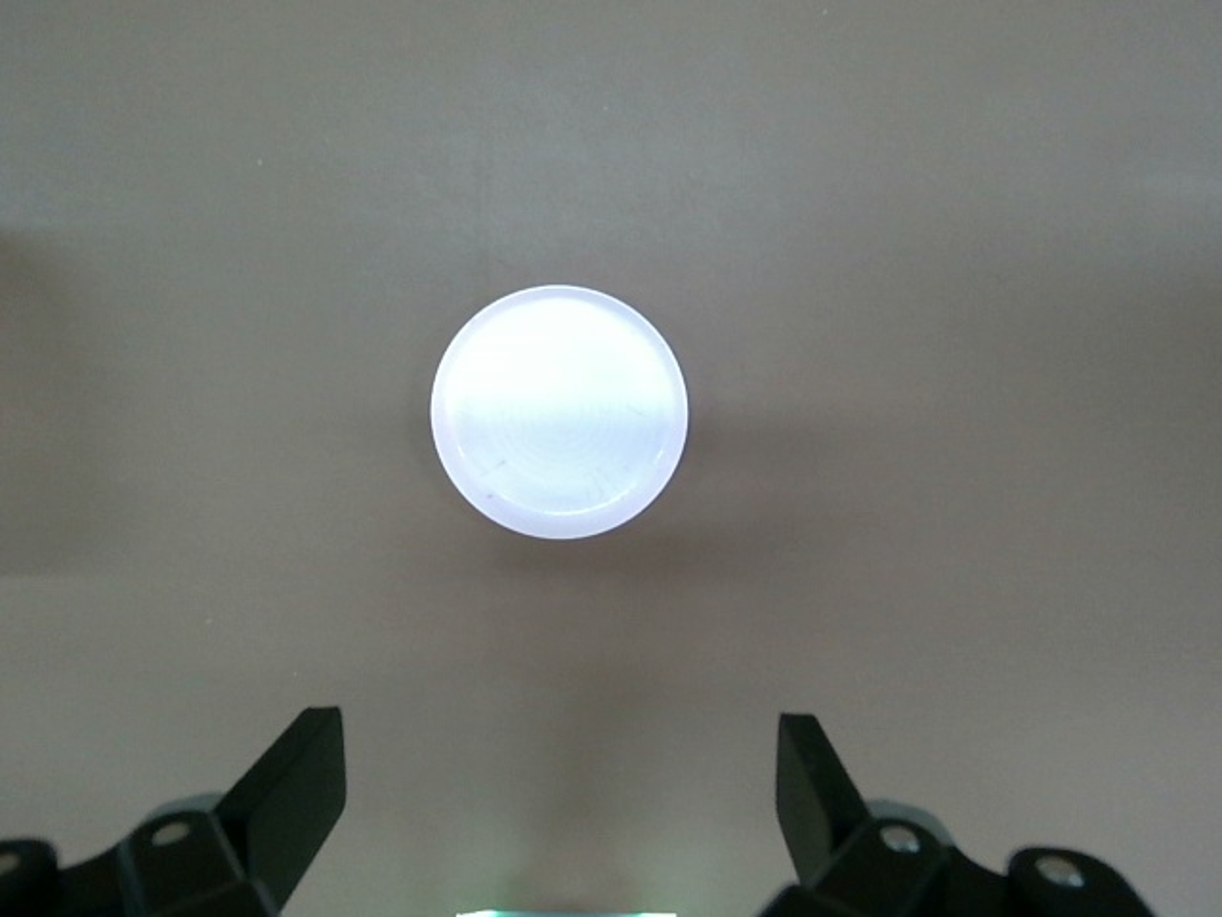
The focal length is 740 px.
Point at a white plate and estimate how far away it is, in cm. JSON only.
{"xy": [558, 390], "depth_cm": 54.2}
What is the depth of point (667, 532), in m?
0.572
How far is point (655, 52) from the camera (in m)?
0.498
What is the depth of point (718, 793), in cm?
62.5
